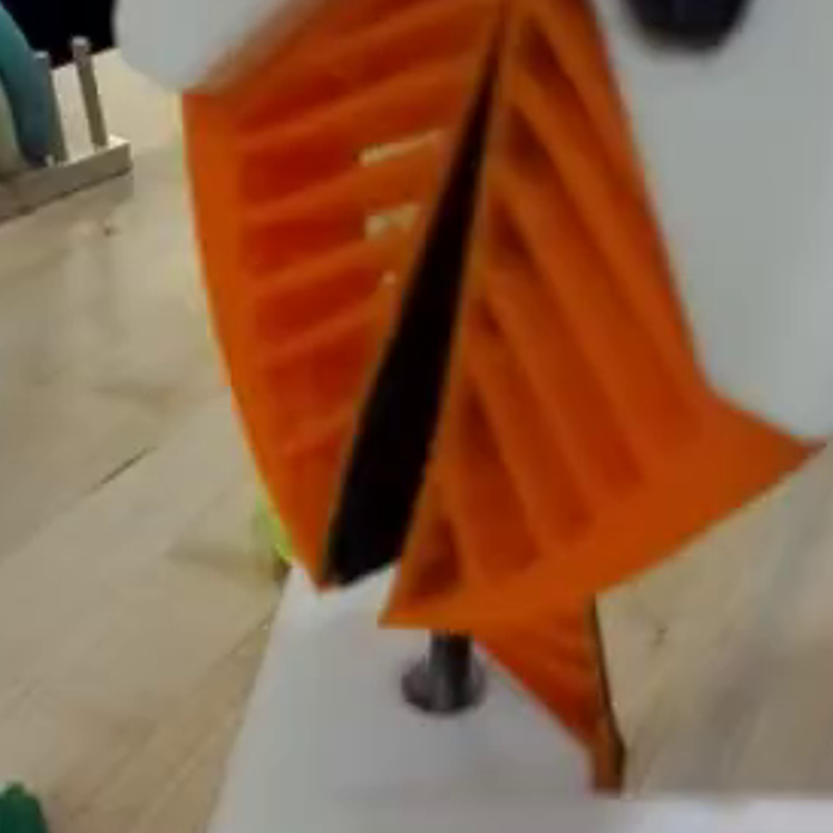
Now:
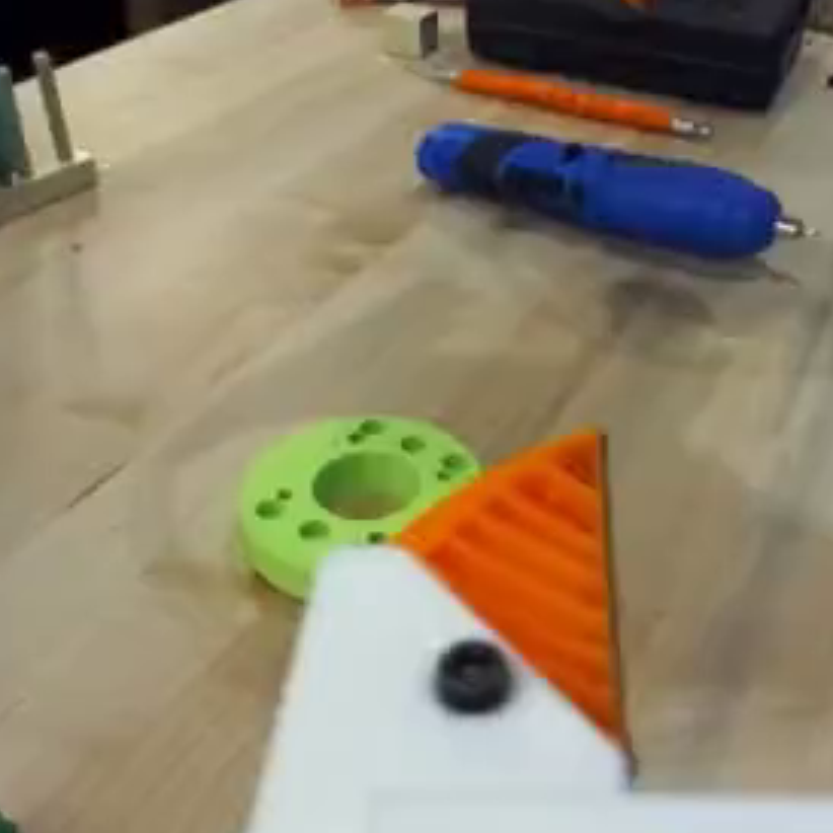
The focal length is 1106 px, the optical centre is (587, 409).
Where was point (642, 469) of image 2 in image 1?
hidden
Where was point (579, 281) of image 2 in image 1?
hidden
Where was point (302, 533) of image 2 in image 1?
hidden
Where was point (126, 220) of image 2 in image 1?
[158, 206]
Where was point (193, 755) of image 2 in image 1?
[213, 737]
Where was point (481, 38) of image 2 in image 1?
hidden
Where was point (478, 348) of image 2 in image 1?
hidden
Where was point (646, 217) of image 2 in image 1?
hidden
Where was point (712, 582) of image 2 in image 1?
[732, 583]
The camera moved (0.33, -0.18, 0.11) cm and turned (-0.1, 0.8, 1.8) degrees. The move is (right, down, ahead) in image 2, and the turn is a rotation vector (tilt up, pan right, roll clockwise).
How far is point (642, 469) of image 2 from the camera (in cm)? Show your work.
In image 1: hidden, so can't triangulate
Estimated depth ≈ 44.9 cm
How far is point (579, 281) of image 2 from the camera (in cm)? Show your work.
In image 1: hidden, so can't triangulate
Estimated depth ≈ 56.9 cm
